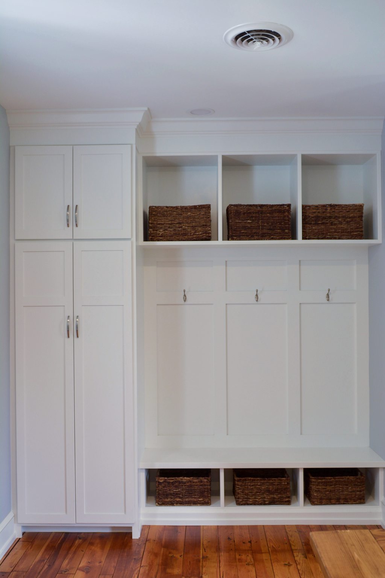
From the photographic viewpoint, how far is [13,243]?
292 cm

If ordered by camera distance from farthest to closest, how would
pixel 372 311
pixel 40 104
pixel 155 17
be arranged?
pixel 372 311 → pixel 40 104 → pixel 155 17

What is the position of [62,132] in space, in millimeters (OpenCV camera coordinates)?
(-780, -941, 2922)

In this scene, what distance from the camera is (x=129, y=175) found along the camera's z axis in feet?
9.53

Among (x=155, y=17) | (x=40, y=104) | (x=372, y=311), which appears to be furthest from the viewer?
(x=372, y=311)

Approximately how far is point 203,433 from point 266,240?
4.59ft

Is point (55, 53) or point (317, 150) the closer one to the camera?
point (55, 53)

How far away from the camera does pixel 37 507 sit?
9.53 feet

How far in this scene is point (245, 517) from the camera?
308 cm

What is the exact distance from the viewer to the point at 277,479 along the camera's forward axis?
10.2 ft

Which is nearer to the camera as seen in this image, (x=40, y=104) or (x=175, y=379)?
(x=40, y=104)

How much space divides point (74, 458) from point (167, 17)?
238cm

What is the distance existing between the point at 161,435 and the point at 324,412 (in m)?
1.14

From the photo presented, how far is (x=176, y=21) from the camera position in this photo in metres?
1.86

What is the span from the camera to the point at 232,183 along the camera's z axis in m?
3.43

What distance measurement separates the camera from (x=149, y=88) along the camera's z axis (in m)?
2.54

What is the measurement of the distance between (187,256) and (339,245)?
39.9 inches

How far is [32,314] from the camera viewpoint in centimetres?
292

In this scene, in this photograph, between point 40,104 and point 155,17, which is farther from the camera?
point 40,104

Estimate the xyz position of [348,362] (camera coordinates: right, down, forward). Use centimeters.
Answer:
(108, 51, 336)

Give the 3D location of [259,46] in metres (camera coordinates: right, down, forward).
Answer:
(0.29, -1.03, 2.06)

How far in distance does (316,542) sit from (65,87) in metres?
2.34

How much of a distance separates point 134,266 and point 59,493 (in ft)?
4.71
